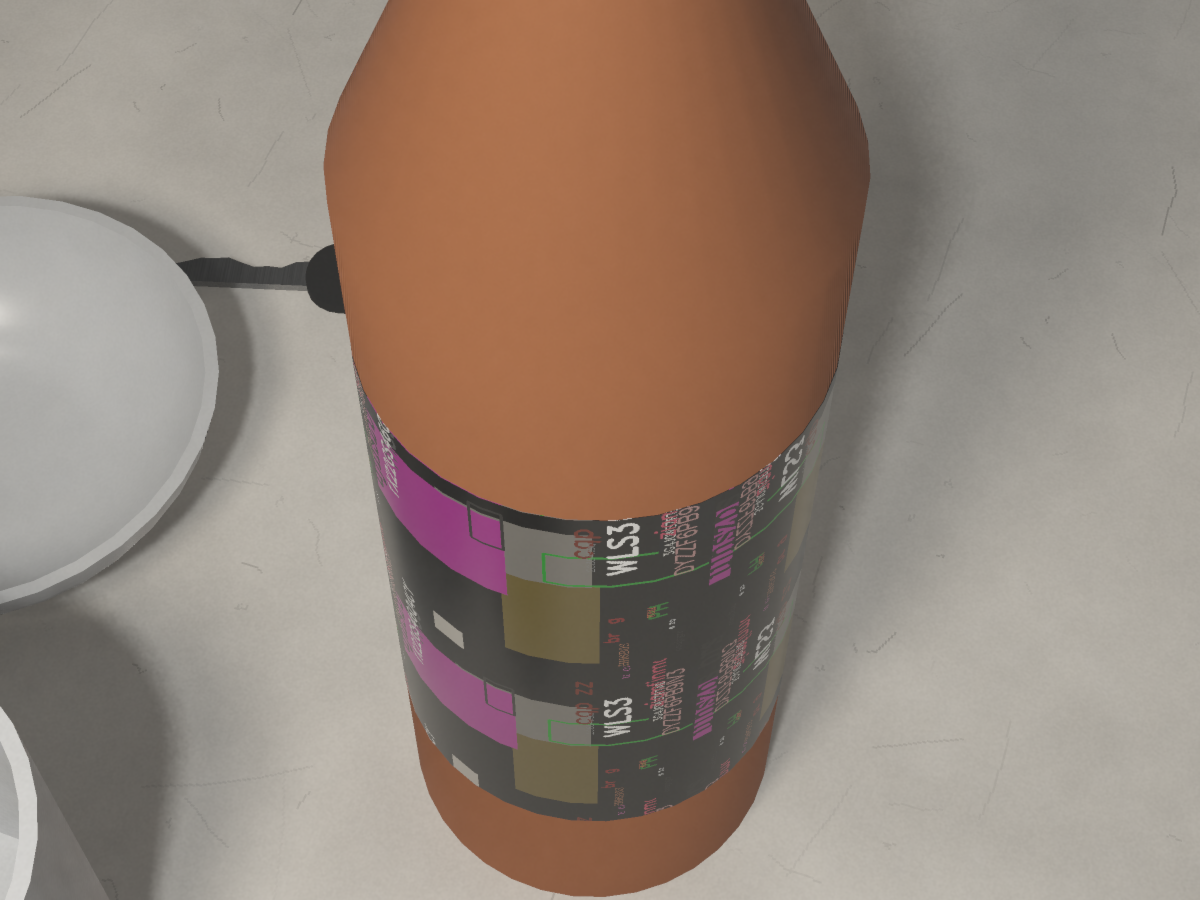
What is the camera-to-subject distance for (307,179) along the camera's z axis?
521 millimetres

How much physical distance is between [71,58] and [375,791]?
232mm

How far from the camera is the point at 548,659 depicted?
1.078ft

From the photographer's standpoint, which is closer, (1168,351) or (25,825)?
(25,825)

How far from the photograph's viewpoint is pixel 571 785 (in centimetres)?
36.9

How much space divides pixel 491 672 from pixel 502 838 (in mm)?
74

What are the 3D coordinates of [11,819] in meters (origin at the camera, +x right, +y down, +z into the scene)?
(-0.119, 0.075, 0.408)

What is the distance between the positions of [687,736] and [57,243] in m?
0.21

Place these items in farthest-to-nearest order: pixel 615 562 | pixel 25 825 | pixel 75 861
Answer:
pixel 75 861 → pixel 25 825 → pixel 615 562

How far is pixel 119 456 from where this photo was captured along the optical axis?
47.0 cm

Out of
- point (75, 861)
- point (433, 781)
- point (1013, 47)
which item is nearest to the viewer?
point (75, 861)

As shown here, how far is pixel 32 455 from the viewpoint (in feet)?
1.54

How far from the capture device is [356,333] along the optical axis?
29.0 cm

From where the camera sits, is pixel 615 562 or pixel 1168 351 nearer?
pixel 615 562

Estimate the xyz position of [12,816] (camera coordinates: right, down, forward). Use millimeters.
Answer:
(-118, 74, 406)

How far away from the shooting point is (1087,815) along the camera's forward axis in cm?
42.7

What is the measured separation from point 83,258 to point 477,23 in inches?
10.34

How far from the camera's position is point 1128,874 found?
42.0 centimetres

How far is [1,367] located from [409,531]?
0.20m

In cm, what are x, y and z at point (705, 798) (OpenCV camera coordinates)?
(2.0, 6.7, 39.1)

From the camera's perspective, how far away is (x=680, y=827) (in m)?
0.40

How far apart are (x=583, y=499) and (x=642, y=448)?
0.01m

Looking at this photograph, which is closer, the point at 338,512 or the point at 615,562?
the point at 615,562
